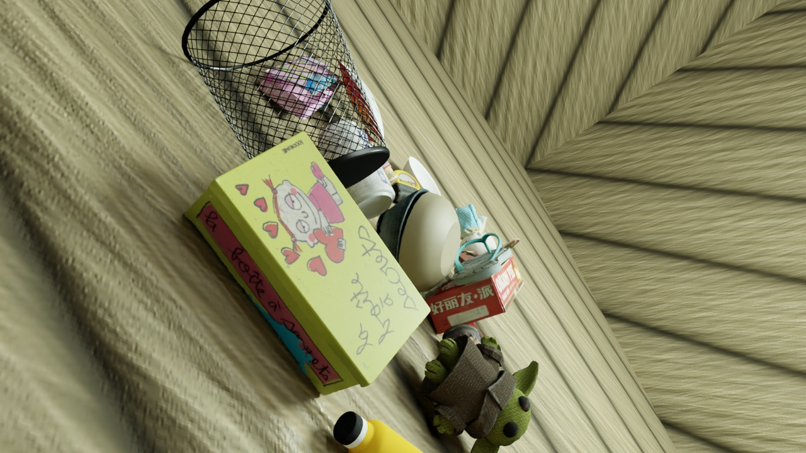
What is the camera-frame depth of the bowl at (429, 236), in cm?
85.7
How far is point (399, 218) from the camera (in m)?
0.84
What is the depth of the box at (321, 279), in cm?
54.6
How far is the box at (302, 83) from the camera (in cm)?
91.5
